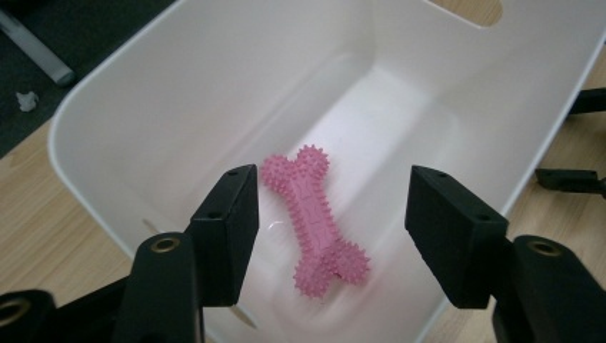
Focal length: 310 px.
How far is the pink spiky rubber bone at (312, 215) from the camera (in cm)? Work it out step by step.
True size: about 10.4 cm
Opposite edges: (294, 157), (334, 281)
Size in pixels = sqrt((334 - 294)^2 + (281 - 157)^2) = 130 px
Distance = focal length * true size / size in pixels = 310 * 10.4 / 130 = 24.8 cm
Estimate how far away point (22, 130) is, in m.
1.075
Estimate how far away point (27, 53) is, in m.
1.157
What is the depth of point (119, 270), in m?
0.256
